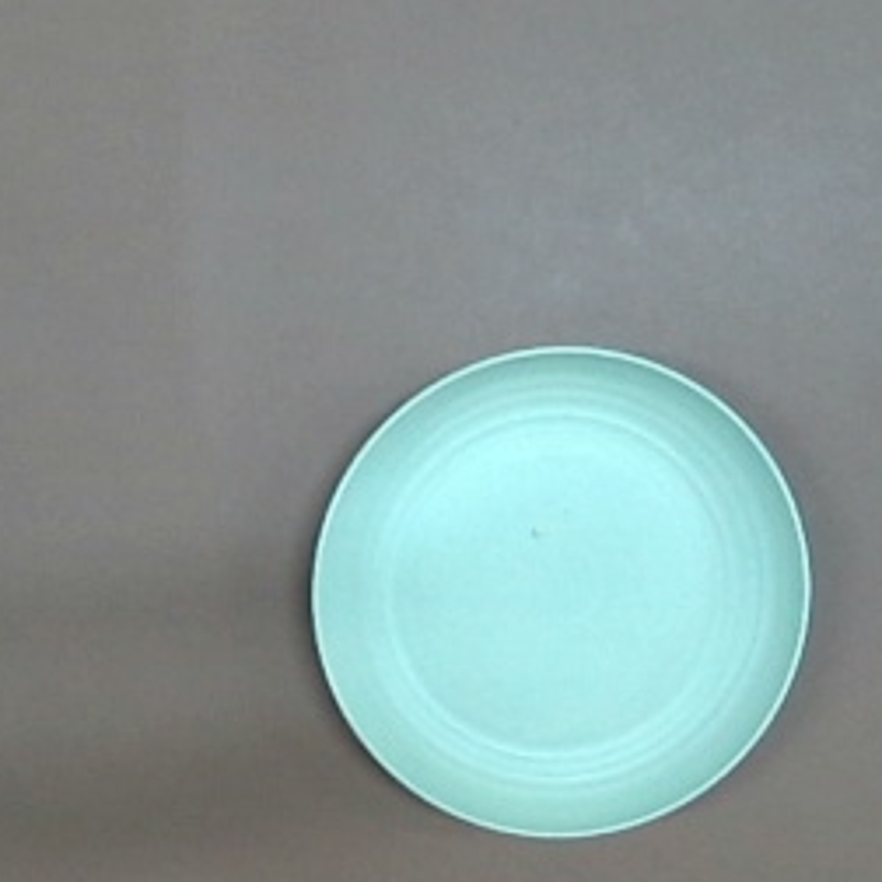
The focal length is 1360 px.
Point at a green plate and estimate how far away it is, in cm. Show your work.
Location: (561, 589)
Endpoints: (309, 593), (810, 593)
Span in pixels = 810 - 309 = 501 px
Real span: about 22.5 cm
Distance from the camera = focal length * real span / span in pixels = 1360 * 22.5 / 501 = 61.1 cm
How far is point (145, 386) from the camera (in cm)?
61.9
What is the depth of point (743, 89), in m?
0.600
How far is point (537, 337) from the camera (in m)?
0.615
